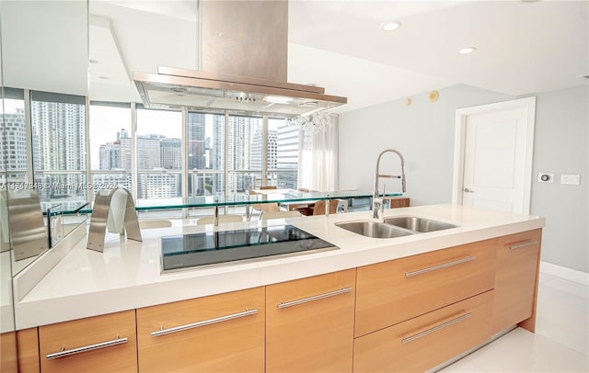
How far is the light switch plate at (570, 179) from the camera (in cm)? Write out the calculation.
Edges: (560, 179), (580, 179)
True size ≈ 21.8 cm
Apparent size = 580 − 560 = 20 px
Focal length ≈ 290 px
Distance = focal length × true size ÷ apparent size = 290 × 21.8 ÷ 20 = 316.1 cm
